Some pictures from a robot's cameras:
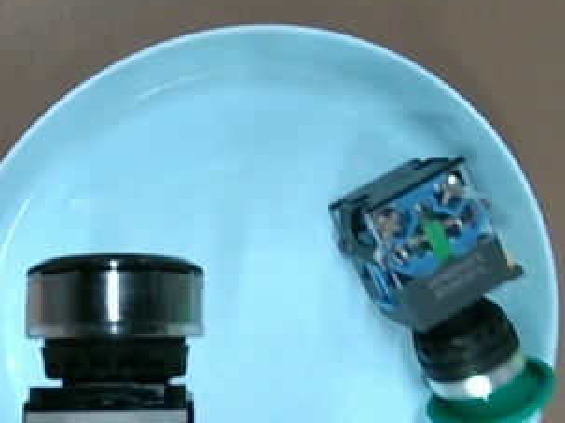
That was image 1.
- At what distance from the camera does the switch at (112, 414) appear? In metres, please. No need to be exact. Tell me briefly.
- The depth of the switch at (112, 414) is 0.11m.
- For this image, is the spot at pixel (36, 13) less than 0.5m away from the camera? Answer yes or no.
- Yes.
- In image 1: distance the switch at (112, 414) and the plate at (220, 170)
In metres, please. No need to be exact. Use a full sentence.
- The segment joining the switch at (112, 414) and the plate at (220, 170) has a length of 0.11m.
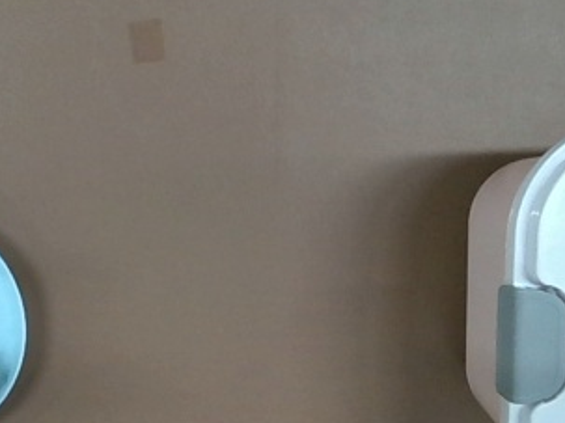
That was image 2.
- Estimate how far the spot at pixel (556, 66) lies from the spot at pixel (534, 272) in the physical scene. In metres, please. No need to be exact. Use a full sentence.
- A string stretched from the spot at pixel (534, 272) to the spot at pixel (556, 66) would measure 0.21m.
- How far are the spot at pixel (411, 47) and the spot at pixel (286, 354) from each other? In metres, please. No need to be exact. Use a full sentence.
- From the spot at pixel (411, 47) to the spot at pixel (286, 354) it is 0.24m.
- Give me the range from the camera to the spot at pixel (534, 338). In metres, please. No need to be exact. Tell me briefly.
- The depth at the spot at pixel (534, 338) is 0.41m.
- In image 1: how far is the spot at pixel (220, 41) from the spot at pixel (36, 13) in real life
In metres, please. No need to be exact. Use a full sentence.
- Going straight from the spot at pixel (36, 13) to the spot at pixel (220, 41) covers 0.05m.
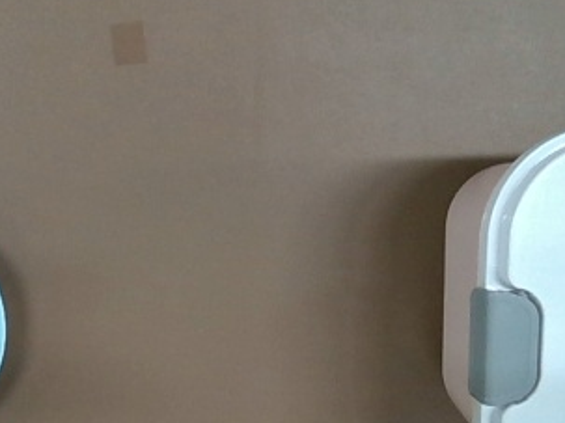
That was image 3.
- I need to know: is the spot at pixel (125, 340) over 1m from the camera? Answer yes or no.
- No.
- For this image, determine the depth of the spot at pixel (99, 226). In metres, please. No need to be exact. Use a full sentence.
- The picture puts the spot at pixel (99, 226) at a depth of 0.53m.
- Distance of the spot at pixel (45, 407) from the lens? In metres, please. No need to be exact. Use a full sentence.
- The spot at pixel (45, 407) has a depth from the camera of 0.53m.
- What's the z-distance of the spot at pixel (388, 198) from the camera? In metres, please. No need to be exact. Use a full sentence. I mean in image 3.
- The spot at pixel (388, 198) has a depth from the camera of 0.56m.
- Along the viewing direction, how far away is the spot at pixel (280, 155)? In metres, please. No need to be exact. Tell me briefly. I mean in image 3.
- The depth of the spot at pixel (280, 155) is 0.54m.
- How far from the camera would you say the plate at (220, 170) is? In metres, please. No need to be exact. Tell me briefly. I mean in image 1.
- From the lens, the plate at (220, 170) is about 0.22m away.
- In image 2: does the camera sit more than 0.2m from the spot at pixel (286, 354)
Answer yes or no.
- Yes.
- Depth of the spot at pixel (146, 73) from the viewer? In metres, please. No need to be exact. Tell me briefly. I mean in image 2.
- The spot at pixel (146, 73) is at a depth of 0.52m.
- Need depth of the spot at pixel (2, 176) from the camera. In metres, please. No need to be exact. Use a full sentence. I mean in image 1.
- From the lens, the spot at pixel (2, 176) is about 0.18m away.
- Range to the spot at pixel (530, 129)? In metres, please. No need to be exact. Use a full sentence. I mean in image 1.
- The z-distance from the camera to the spot at pixel (530, 129) is 0.25m.
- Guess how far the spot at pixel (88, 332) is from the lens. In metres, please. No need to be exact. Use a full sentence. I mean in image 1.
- Looking through the camera, the spot at pixel (88, 332) is about 0.12m away.
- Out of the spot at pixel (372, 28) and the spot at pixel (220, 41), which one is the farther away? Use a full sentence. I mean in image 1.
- Measured from the camera, the farther of the spot at pixel (372, 28) and the spot at pixel (220, 41) is the spot at pixel (372, 28).
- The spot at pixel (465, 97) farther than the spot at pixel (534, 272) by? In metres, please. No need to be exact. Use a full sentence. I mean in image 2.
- Measured from the camera, the spot at pixel (465, 97) sits behind the spot at pixel (534, 272) by 0.15m.
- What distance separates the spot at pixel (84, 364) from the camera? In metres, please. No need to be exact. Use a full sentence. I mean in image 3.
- From where the picture was taken, the spot at pixel (84, 364) is about 0.54m away.
